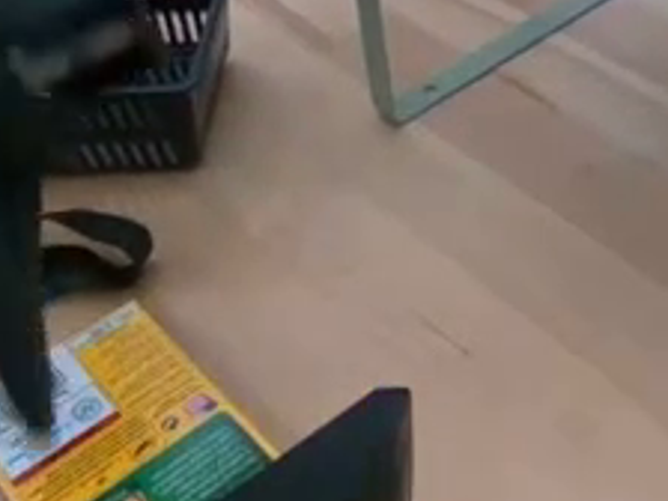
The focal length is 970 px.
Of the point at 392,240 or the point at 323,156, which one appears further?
the point at 323,156

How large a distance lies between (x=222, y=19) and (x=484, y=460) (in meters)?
0.251

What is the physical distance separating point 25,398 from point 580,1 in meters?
0.353

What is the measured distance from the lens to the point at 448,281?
0.369 m

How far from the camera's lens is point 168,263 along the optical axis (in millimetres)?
398

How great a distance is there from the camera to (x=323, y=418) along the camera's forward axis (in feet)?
1.103

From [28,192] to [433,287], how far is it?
0.157 meters

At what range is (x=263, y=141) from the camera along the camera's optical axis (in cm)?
44.2

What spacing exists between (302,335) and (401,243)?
0.057 meters

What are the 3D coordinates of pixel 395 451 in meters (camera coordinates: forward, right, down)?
(0.090, 0.006, 0.019)

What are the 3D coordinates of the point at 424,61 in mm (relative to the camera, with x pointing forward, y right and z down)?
(466, 45, -91)

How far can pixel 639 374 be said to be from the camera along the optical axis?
1.070 feet

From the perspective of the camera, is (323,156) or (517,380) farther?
(323,156)

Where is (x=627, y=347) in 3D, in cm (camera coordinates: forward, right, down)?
(33.4, 10.5, 3.5)

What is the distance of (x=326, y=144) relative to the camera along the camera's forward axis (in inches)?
17.11

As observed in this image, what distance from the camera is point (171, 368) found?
350 millimetres

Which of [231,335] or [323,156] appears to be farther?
[323,156]

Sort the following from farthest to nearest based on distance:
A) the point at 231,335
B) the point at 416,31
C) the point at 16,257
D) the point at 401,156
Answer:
1. the point at 416,31
2. the point at 401,156
3. the point at 231,335
4. the point at 16,257

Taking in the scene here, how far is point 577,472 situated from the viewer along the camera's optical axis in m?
0.304

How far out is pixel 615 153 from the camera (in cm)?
40.2

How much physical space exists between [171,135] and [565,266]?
17.4 centimetres

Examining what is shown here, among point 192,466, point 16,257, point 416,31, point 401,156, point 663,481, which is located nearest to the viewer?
point 16,257

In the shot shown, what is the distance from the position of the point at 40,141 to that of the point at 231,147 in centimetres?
18.6
